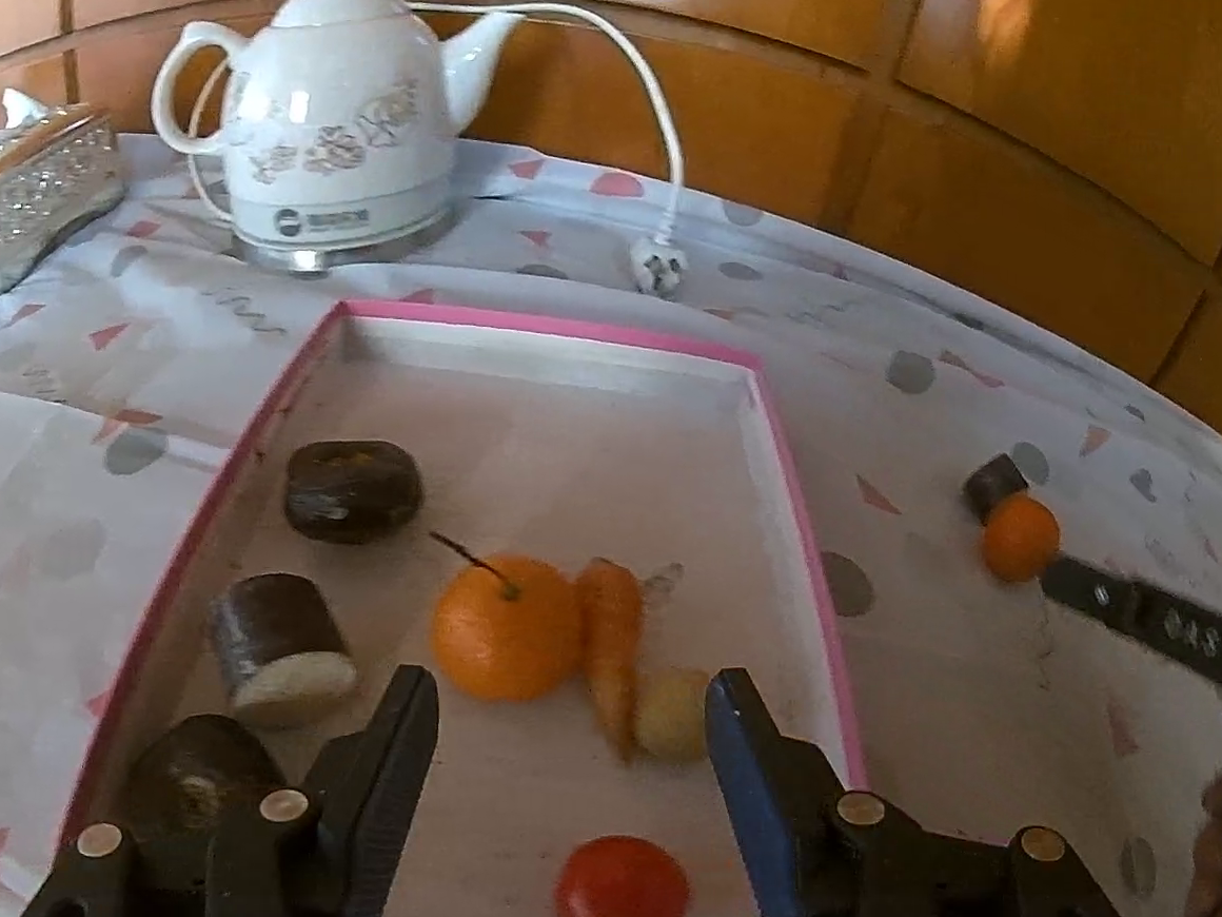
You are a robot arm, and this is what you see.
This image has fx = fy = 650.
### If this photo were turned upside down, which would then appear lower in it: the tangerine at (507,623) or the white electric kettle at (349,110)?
the white electric kettle

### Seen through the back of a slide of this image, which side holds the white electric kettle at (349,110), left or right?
right

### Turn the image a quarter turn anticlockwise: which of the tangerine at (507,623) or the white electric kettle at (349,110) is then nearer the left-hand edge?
the white electric kettle

